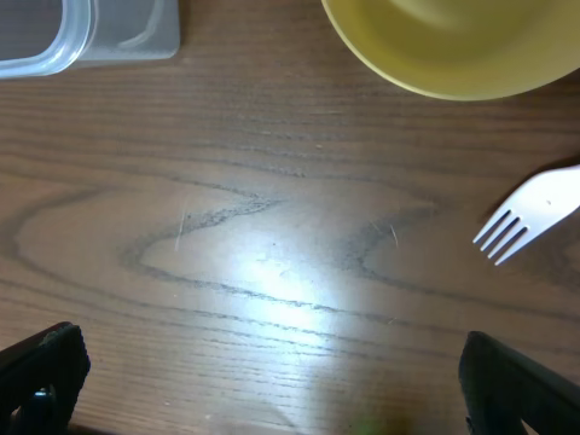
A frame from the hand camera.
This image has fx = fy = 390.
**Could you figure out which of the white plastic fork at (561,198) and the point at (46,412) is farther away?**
The white plastic fork at (561,198)

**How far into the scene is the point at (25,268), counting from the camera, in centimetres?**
26.5 centimetres

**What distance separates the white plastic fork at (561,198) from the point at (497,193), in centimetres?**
2.7 centimetres

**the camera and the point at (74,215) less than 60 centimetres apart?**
Yes

